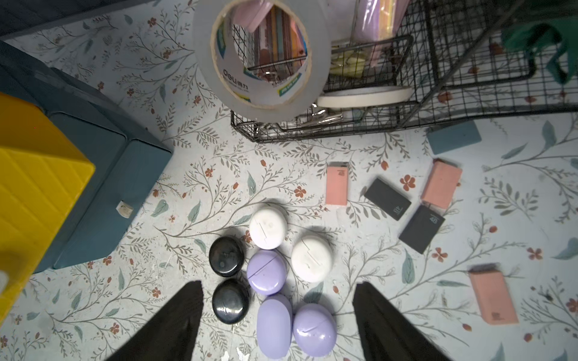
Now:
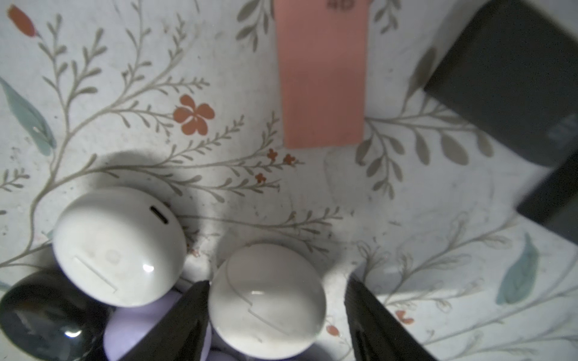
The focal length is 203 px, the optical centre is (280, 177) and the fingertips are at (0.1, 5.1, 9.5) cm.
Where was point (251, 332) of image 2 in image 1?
[306, 262]
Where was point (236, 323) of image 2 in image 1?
[301, 257]
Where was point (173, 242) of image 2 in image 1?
[286, 227]
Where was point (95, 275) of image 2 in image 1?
[262, 230]
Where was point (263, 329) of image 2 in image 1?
[311, 261]
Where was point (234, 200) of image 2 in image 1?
[305, 220]
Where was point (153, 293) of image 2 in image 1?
[276, 243]
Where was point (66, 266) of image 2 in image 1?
[252, 227]
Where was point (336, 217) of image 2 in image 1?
[339, 231]
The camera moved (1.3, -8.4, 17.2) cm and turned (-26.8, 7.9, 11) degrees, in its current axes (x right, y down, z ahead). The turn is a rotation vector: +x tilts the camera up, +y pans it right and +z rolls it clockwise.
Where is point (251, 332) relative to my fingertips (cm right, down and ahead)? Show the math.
In image 1: (306, 262)
Lens distortion: small
Without the rotation = (306, 262) rotated by (26.8, -7.9, -11) degrees = (282, 159)
Disparity in y = 159 - 332 = -173 px
Pixels from centre = 159 - 177 = -18 px
Depth = (focal length * move down - pixels from centre * move ahead) / disparity = (203 * (-8.4) - (-18) * 17.2) / (-173) = (-1705.2 - (-309.6)) / (-173) = -1395.6 / (-173) = 8.1 cm
Right of the camera ≈ -1.2 cm
Down from the camera ≈ 5.8 cm
From the fingertips = (right, down, depth) - fingertips = (-1.2, 5.8, 8.1) - (0.1, 5.1, 9.5) = (-1.3, 0.7, -1.4) cm
Between the fingers? yes
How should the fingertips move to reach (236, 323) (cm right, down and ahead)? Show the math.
In image 1: (301, 257)
Lens distortion: small
Without the rotation = (301, 257) rotated by (26.8, -7.9, -11) degrees = (277, 156)
Disparity in y = 156 - 323 = -167 px
Pixels from centre = 156 - 177 = -21 px
Depth = (focal length * move down - pixels from centre * move ahead) / disparity = (203 * (-8.4) - (-21) * 17.2) / (-167) = (-1705.2 - (-361.2)) / (-167) = -1344 / (-167) = 8.0 cm
Right of the camera ≈ -1.7 cm
Down from the camera ≈ 5.3 cm
From the fingertips = (right, down, depth) - fingertips = (-1.7, 5.3, 8.0) - (0.1, 5.1, 9.5) = (-1.8, 0.2, -1.5) cm
Between the fingers? yes
